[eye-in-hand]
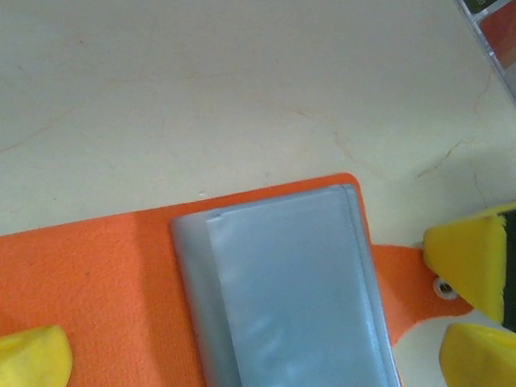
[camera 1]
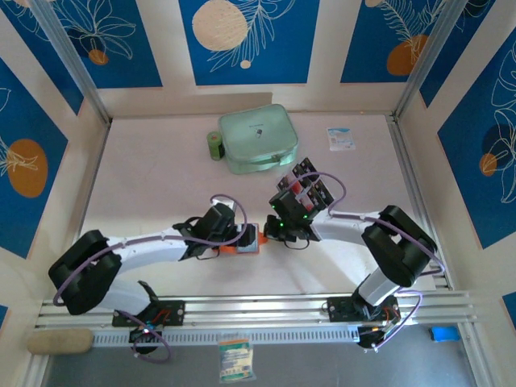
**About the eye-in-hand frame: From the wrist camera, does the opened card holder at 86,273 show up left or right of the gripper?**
Left

